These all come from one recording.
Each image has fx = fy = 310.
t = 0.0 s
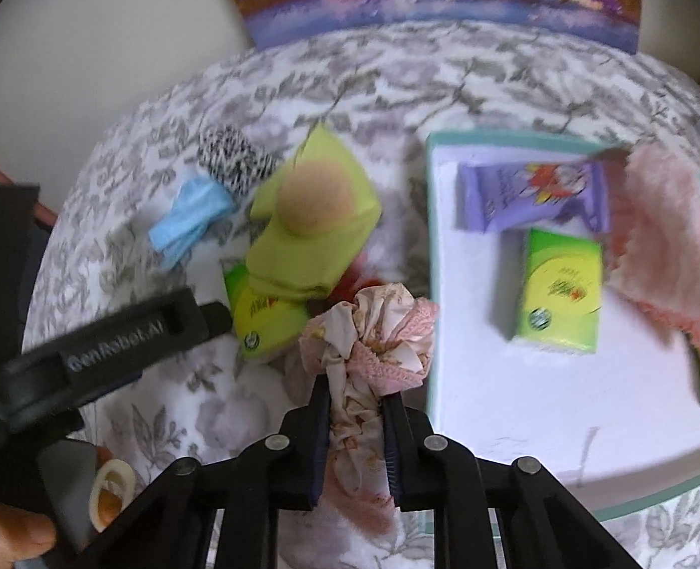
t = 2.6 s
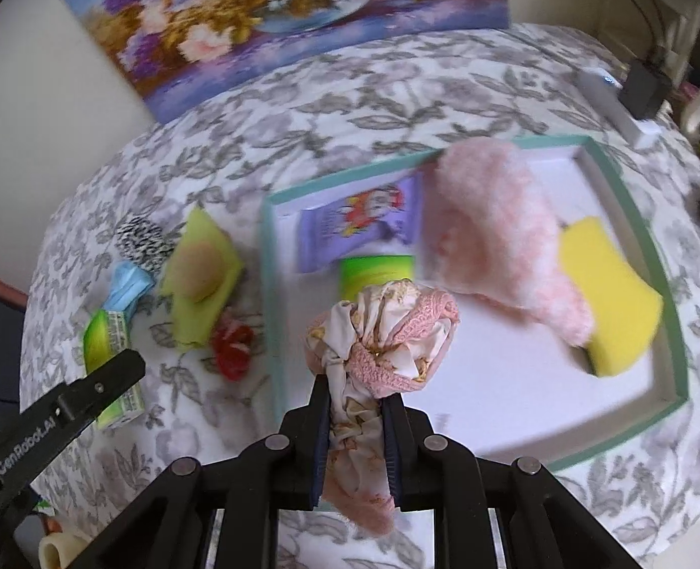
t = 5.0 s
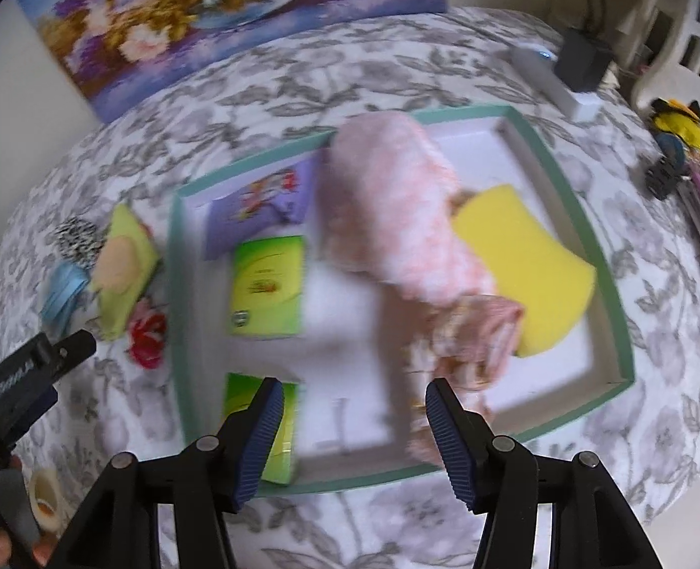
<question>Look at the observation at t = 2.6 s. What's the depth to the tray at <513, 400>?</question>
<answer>17.2 centimeters</answer>
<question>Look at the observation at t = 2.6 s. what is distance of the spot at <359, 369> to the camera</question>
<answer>10.0 centimeters</answer>
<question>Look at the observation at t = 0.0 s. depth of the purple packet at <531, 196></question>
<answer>15.2 centimeters</answer>
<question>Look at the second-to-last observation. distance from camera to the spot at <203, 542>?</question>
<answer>4.4 centimeters</answer>
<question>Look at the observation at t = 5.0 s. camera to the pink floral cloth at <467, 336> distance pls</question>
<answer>13.0 centimeters</answer>
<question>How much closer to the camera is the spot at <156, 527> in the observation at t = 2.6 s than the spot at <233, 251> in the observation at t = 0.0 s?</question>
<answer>19.0 centimeters</answer>
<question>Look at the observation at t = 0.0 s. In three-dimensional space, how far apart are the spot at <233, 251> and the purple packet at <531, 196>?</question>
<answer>21.5 centimeters</answer>
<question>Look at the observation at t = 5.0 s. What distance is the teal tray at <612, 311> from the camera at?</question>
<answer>15.2 centimeters</answer>
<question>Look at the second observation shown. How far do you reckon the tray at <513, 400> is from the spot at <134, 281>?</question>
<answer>36.3 centimeters</answer>
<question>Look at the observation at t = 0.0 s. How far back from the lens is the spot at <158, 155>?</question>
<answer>34.0 centimeters</answer>
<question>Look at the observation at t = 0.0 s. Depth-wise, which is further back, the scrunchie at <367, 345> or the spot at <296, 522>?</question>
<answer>the spot at <296, 522></answer>
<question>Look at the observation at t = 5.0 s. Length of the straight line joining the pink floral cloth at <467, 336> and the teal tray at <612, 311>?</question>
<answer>12.7 centimeters</answer>
